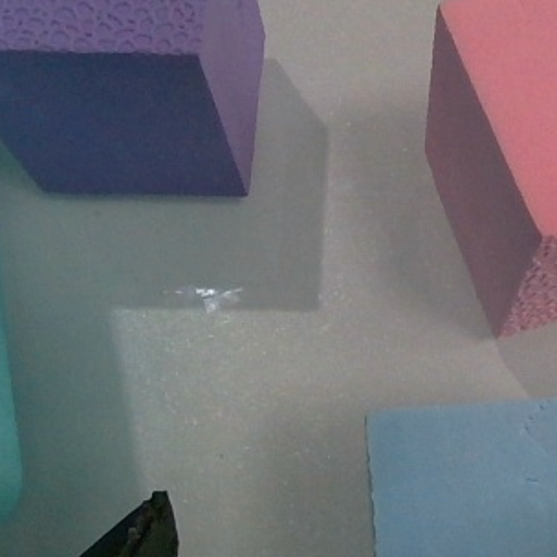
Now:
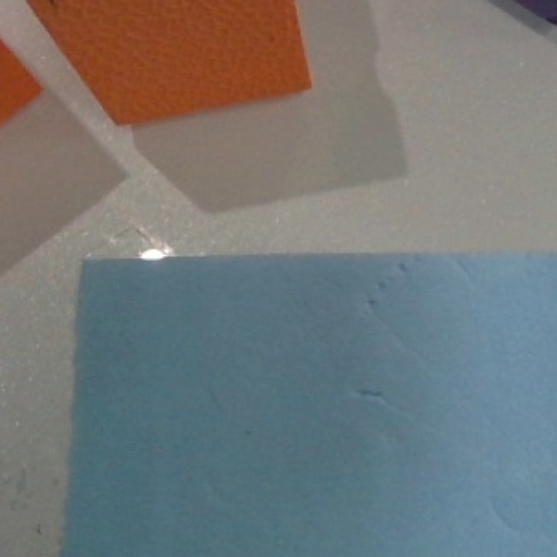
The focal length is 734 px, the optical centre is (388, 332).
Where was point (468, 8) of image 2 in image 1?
out of view
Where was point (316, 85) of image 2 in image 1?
out of view
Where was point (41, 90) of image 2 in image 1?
out of view
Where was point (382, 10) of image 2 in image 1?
out of view
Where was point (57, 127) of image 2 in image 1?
out of view
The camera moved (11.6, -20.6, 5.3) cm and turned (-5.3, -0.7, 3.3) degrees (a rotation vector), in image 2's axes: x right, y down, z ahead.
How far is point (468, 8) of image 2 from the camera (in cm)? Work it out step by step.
Match in image 1: out of view, so can't triangulate
Estimated depth ≈ 22.7 cm
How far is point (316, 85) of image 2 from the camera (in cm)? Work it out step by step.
Match in image 1: out of view, so can't triangulate
Estimated depth ≈ 22.0 cm
